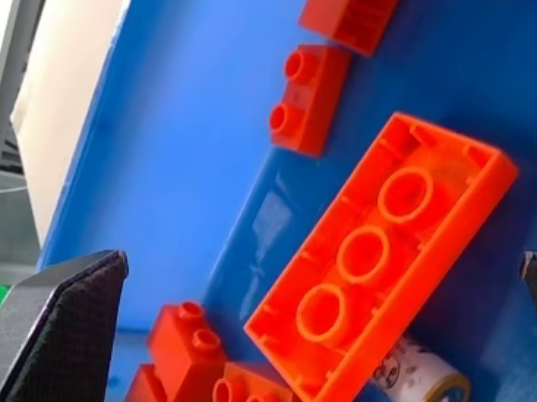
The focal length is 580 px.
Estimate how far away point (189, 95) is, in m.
0.18
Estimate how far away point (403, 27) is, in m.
0.16
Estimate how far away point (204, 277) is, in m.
0.22
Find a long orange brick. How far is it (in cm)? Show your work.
Location: (384, 263)
Edges: (286, 381), (461, 136)
Span in the image = sqrt((461 - 286)**2 + (381 - 136)**2) = 301 px
Physical span ~ 6.3 cm
Depth = focal length * physical span / span in the image = 580 * 6.3 / 301 = 12.1 cm
